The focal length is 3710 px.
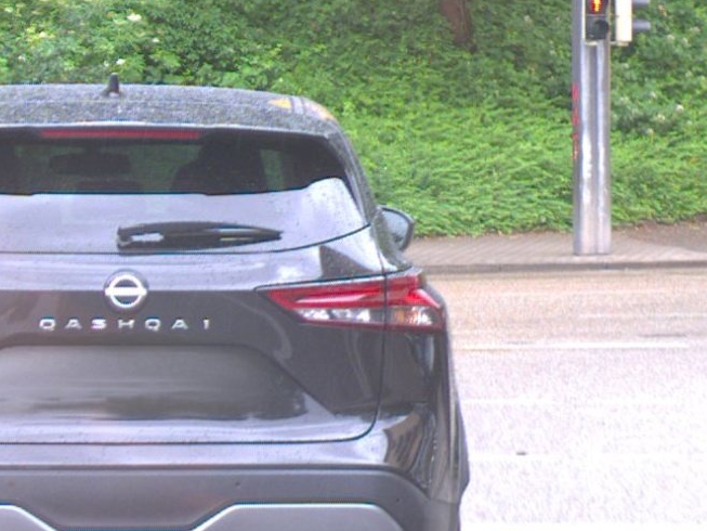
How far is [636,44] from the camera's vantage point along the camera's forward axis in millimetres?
46998

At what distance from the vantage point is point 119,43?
4413 centimetres

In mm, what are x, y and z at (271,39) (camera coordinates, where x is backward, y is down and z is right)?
(-45881, -2775, -1023)

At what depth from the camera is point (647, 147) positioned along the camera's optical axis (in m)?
45.4

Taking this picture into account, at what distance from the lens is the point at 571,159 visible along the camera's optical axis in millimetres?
43967

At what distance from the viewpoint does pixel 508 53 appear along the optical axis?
154 feet

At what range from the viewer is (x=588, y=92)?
1816 inches

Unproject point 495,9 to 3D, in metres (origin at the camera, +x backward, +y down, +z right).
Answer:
(-46.85, -3.21, 1.79)

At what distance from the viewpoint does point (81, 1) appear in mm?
43926

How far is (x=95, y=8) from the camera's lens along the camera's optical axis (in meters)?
43.8

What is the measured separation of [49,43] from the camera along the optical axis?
4279cm
